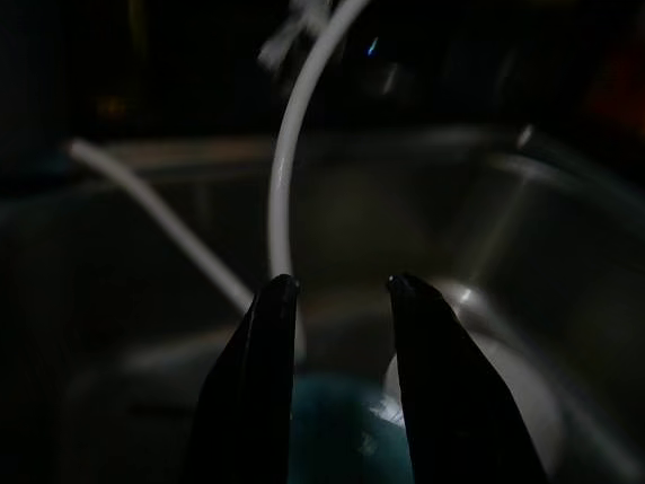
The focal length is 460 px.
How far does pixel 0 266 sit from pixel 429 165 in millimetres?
345

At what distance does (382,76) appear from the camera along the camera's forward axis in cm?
45.0

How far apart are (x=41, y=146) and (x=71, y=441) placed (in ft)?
0.698

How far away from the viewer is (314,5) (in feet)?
1.128

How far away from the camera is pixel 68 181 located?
30.0 centimetres

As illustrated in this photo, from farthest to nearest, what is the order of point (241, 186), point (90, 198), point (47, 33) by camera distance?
point (241, 186), point (90, 198), point (47, 33)

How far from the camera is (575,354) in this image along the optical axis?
460mm

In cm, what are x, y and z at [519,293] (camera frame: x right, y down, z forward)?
(21.1, 5.5, 49.7)

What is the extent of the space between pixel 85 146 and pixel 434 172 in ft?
0.986

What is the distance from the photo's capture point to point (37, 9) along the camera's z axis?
23.6cm

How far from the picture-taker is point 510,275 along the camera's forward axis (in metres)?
0.500

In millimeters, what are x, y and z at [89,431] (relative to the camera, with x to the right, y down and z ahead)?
(-177, 144, 346)

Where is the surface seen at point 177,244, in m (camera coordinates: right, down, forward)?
(-0.110, 0.001, 0.349)

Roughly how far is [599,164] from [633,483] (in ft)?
0.943

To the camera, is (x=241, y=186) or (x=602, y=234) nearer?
(x=241, y=186)

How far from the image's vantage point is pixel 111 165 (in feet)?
0.998

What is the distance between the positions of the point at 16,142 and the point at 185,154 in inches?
4.31

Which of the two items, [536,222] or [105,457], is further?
[536,222]

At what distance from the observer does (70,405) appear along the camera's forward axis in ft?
1.144

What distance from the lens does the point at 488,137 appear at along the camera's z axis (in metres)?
0.467

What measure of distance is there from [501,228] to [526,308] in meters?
0.089

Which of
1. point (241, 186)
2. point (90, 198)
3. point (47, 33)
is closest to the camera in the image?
point (47, 33)

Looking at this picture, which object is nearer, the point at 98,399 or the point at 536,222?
the point at 98,399
